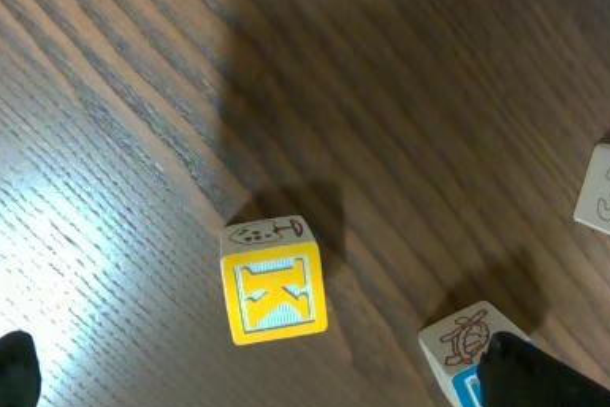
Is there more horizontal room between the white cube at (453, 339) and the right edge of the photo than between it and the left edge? No
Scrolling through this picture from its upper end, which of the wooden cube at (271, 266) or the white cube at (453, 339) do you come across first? The wooden cube
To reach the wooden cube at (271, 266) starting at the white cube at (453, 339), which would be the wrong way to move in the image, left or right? Right
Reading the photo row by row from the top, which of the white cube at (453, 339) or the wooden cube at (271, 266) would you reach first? The wooden cube
